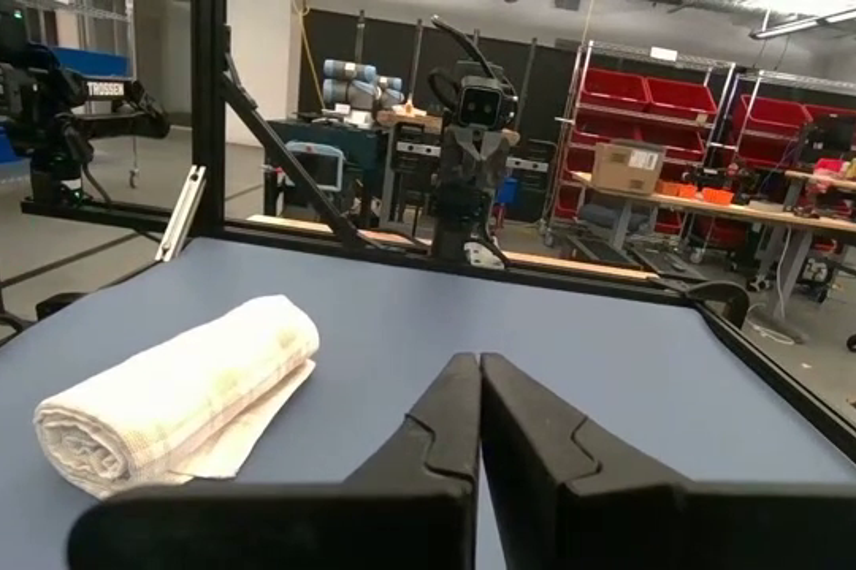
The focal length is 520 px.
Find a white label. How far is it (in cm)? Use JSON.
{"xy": [644, 159], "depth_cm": 261.8}
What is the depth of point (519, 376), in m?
0.095
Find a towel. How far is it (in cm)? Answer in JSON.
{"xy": [159, 425], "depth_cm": 28.5}
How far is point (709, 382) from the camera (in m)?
0.534
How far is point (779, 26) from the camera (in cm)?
422.7
